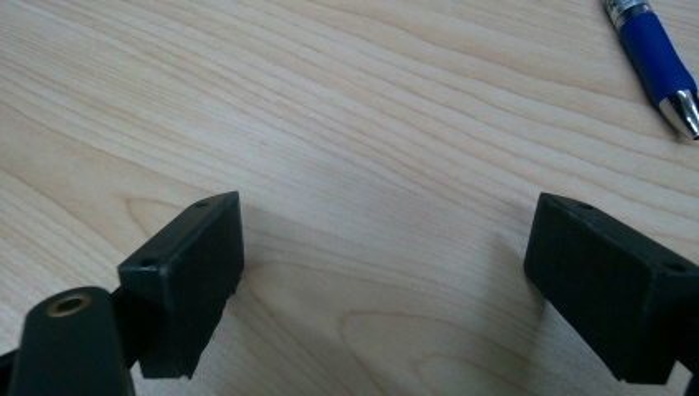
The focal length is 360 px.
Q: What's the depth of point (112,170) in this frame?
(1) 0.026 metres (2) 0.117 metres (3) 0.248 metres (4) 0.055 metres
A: (2) 0.117 metres
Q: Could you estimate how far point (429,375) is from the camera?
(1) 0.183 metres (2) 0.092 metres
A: (2) 0.092 metres
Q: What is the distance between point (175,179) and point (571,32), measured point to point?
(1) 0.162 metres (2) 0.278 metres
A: (1) 0.162 metres
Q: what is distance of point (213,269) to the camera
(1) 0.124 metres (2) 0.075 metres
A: (2) 0.075 metres
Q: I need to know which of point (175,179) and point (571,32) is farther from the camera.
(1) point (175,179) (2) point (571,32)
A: (2) point (571,32)
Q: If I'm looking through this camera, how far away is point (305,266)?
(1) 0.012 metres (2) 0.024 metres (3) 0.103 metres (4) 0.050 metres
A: (3) 0.103 metres
